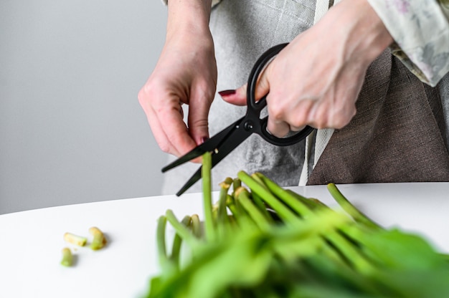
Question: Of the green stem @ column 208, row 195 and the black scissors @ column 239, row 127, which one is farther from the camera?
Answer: the black scissors

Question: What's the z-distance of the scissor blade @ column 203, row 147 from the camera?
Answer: ~69.1 centimetres

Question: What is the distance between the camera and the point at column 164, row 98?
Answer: ~70.5 centimetres

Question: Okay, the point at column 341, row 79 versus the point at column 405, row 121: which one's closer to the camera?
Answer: the point at column 341, row 79

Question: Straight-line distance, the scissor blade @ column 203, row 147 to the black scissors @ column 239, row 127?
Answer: ~4.4 centimetres

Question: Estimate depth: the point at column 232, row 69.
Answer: ~91.7 centimetres

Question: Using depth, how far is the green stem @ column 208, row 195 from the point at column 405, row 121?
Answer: ~26.1 centimetres

